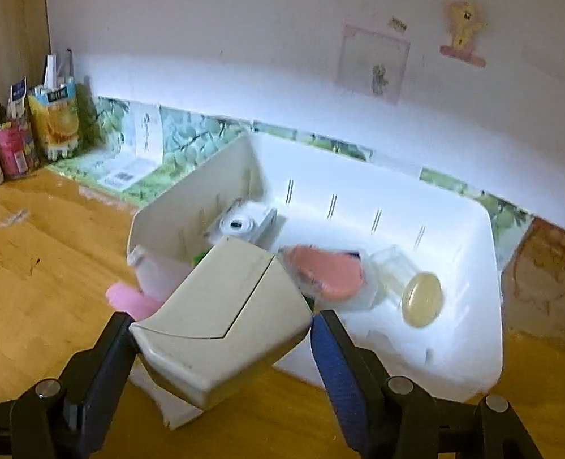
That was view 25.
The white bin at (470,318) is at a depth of 284 mm.
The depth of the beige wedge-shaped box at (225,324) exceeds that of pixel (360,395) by 29 mm.
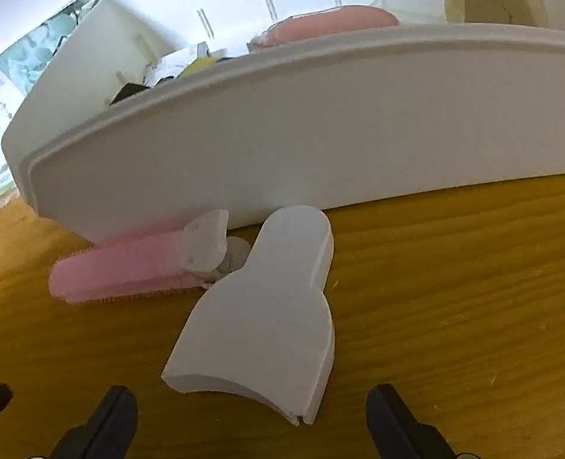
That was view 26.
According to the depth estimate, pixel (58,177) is 115 mm from the camera.
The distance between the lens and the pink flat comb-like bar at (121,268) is 149 mm.
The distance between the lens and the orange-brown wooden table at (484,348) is 117 mm.
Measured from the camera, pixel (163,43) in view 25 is 401 mm away.
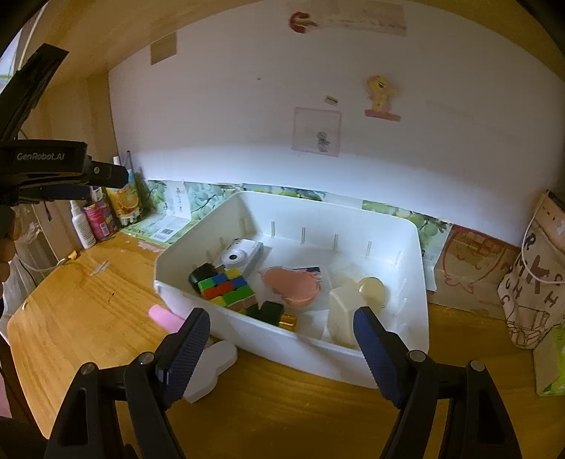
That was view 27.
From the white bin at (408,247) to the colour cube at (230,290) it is 258 mm.
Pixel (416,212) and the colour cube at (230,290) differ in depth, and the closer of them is the colour cube at (230,290).
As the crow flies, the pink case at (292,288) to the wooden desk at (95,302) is 350 mm.
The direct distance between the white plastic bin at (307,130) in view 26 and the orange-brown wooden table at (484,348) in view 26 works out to 102 mm.
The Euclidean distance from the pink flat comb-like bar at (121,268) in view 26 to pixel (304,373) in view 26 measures 94 mm.
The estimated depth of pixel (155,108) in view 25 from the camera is 464 mm.
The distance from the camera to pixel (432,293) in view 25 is 313 mm.
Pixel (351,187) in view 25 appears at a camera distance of 414 mm.
